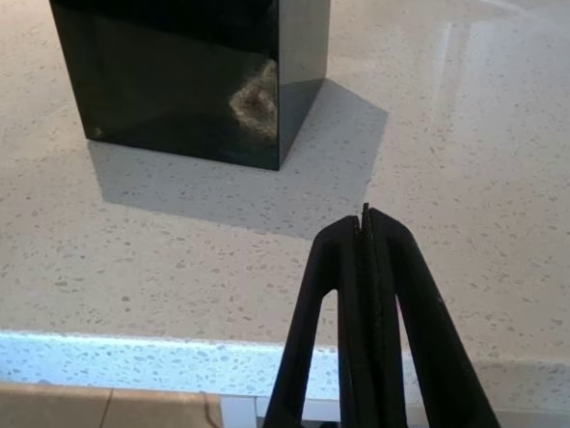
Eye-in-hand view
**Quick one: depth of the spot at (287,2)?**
30.6 cm.

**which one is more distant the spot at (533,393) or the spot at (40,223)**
The spot at (40,223).

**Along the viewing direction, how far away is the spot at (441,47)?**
48.5 cm.

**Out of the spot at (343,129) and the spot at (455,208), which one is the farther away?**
The spot at (343,129).

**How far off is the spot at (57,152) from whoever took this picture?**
38.0 cm.

